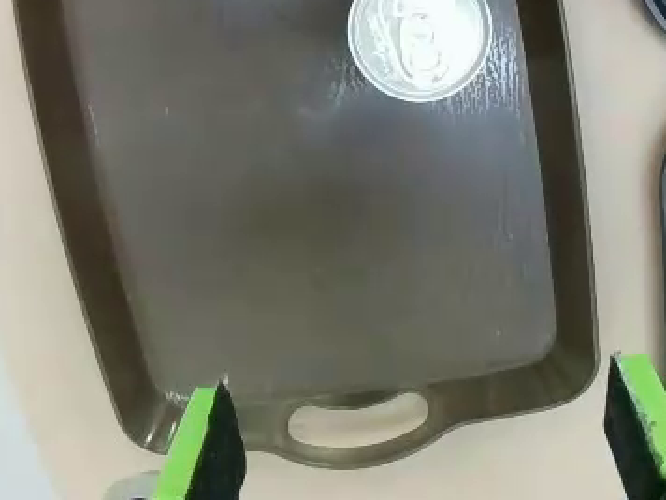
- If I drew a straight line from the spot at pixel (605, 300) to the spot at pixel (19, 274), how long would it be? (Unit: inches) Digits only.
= 14.3
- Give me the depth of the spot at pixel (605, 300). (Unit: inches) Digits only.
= 14.9
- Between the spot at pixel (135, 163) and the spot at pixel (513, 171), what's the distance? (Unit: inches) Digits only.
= 8.3
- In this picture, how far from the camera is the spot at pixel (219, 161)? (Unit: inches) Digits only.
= 14.5
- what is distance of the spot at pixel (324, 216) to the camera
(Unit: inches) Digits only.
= 14.7
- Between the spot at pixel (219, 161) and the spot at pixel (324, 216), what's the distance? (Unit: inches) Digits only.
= 2.6
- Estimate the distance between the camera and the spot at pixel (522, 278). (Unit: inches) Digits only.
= 14.8
